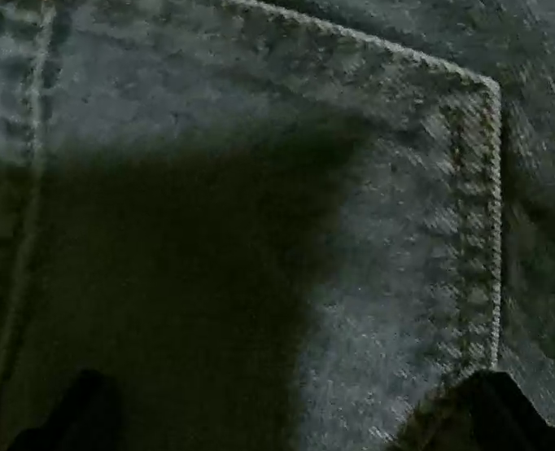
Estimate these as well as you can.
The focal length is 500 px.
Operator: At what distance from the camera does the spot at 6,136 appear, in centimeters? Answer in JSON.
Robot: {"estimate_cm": 11.2}
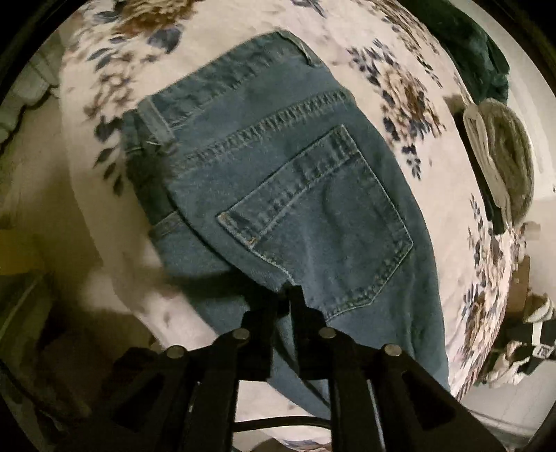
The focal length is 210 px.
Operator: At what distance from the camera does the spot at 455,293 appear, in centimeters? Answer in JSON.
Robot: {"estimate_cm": 25.8}
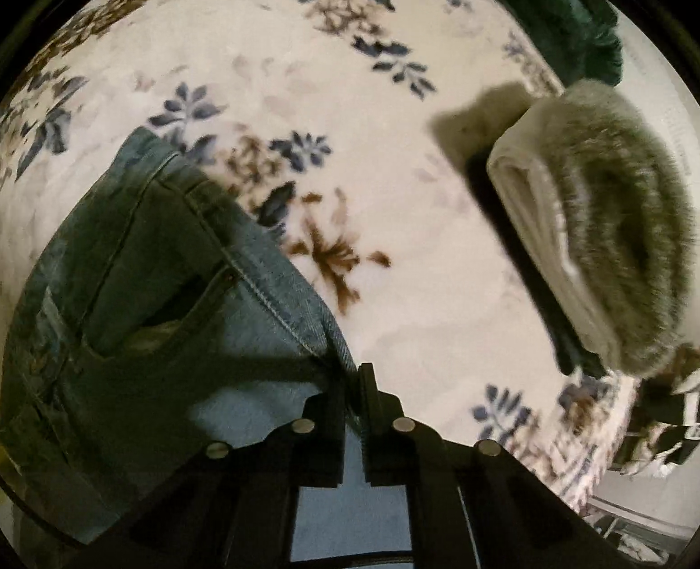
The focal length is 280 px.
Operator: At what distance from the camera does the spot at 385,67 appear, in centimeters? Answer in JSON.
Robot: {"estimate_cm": 20.8}
